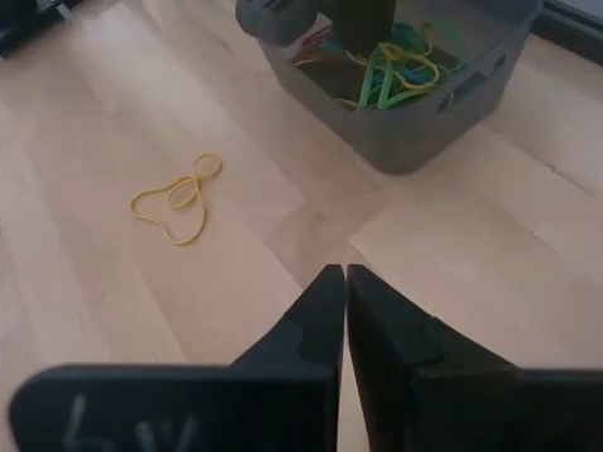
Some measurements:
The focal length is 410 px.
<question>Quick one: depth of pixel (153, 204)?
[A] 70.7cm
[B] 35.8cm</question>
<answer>[B]</answer>
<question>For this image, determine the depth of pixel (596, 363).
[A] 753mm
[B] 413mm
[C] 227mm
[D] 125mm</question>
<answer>[C]</answer>
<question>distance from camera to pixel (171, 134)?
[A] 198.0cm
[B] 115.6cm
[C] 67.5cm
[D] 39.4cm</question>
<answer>[D]</answer>
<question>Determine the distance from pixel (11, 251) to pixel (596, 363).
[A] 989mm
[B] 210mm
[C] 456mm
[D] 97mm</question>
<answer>[C]</answer>
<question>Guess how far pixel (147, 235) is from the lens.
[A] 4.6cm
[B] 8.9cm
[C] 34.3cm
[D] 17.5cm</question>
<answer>[C]</answer>
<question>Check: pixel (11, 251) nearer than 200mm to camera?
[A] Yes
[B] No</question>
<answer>[B]</answer>
